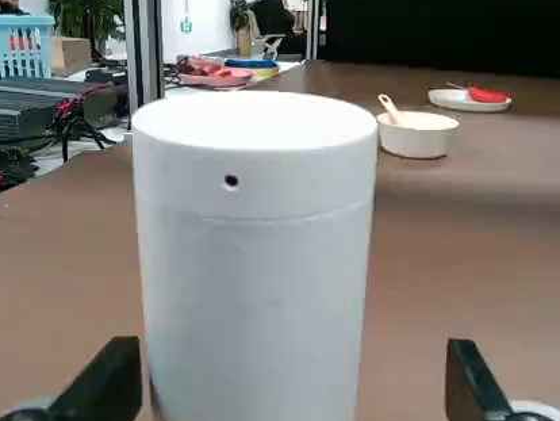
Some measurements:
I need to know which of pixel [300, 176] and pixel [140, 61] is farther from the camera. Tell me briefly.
Farther: pixel [140, 61]
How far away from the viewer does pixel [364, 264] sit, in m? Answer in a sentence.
The depth is 0.131m.
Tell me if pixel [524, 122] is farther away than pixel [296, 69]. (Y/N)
N
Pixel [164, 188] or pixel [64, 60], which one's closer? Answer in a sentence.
The nearer one is pixel [164, 188].
